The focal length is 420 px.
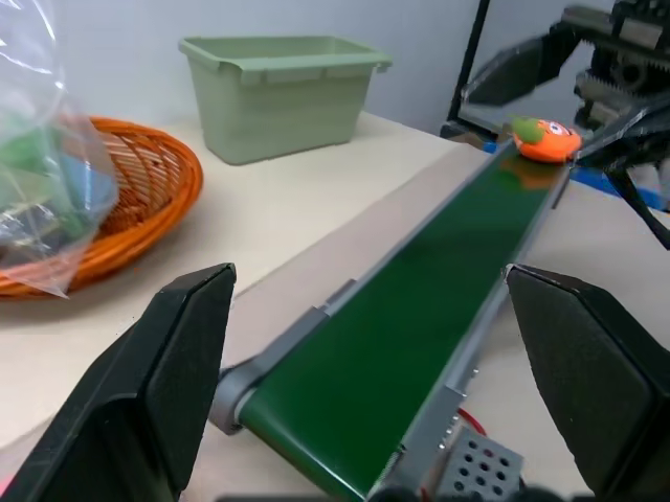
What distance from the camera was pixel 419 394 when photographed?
23.3 cm

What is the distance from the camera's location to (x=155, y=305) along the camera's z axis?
0.075 meters

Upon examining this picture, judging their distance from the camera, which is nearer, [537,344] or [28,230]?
[537,344]

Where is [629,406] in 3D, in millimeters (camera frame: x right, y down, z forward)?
(45, 23, 62)

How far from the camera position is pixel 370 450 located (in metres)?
0.204

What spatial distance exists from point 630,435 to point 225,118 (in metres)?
0.547

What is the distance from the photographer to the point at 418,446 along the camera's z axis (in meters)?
0.207

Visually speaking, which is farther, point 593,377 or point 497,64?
point 497,64

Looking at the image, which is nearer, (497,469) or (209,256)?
(497,469)

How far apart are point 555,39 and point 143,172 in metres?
0.405

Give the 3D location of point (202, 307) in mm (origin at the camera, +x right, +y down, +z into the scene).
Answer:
(-26, 11, 80)

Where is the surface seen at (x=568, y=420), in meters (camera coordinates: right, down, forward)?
(0.045, 0.032, 0.077)

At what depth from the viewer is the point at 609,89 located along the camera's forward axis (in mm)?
211

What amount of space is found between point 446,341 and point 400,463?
92 millimetres

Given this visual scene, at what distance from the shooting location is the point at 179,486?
6.8 cm

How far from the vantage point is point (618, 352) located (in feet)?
0.212

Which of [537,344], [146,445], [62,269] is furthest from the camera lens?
[62,269]

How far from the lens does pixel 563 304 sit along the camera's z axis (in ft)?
0.261

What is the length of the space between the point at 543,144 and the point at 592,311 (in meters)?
0.578

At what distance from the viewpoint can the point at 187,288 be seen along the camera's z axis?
0.080 m

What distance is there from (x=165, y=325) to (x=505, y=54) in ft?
0.680

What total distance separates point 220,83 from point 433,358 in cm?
42.8

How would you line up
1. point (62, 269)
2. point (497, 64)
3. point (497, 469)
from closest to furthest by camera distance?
1. point (497, 64)
2. point (497, 469)
3. point (62, 269)
